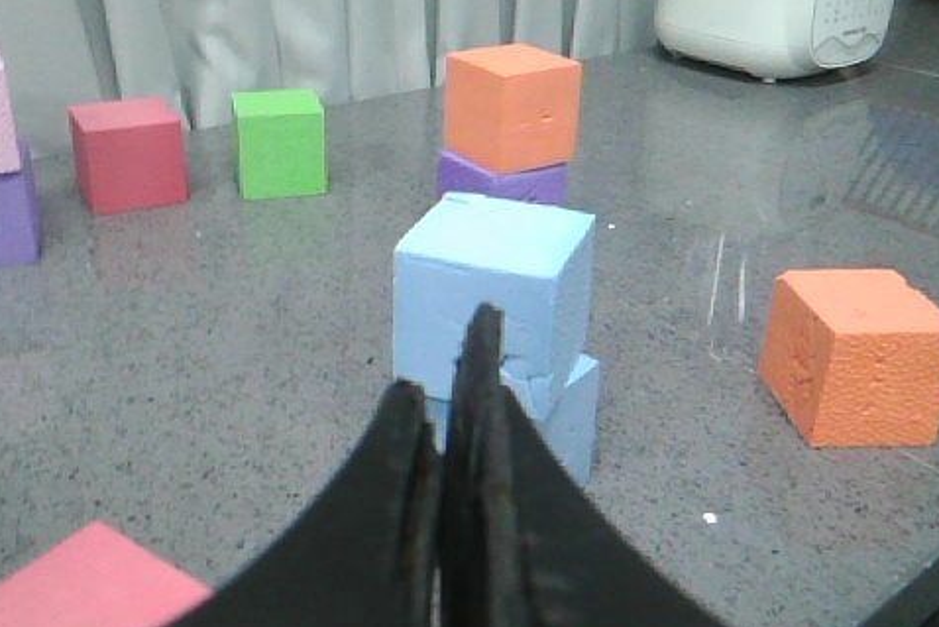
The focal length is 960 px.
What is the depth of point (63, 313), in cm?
52.6
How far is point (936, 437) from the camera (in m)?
0.45
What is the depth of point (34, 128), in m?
0.73
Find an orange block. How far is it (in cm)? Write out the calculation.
Location: (511, 95)
Edges: (447, 106), (579, 109)
Span in pixels = √((579 − 447)² + (109 − 106)²) = 132 px
Actual span ≈ 8.1 cm
Depth = focal length × actual span ÷ span in pixels = 960 × 8.1 ÷ 132 = 58.9 cm
